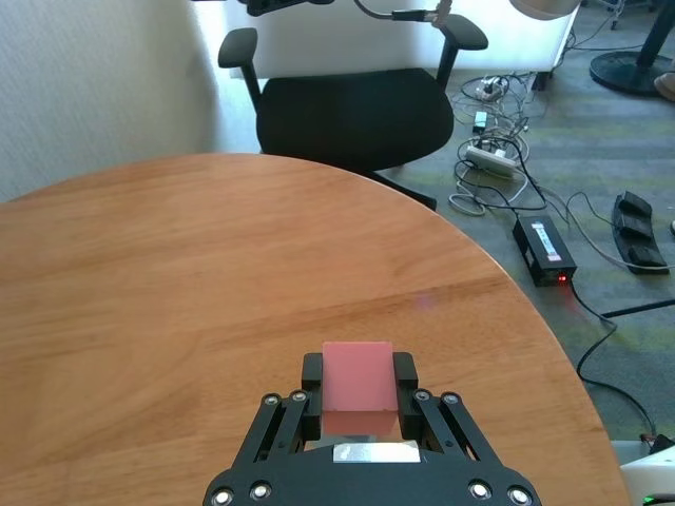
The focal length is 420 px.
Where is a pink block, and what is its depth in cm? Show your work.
Location: (360, 385)
Opposite edges: (359, 343), (359, 433)
Size in pixels = 433 - 343 = 90 px
Real size ≈ 3.6 cm
Distance from the camera = focal length · real size / size in pixels = 420 · 3.6 / 90 = 16.8 cm
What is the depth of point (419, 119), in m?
1.10
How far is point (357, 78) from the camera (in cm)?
125.5
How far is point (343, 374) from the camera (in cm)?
16.6
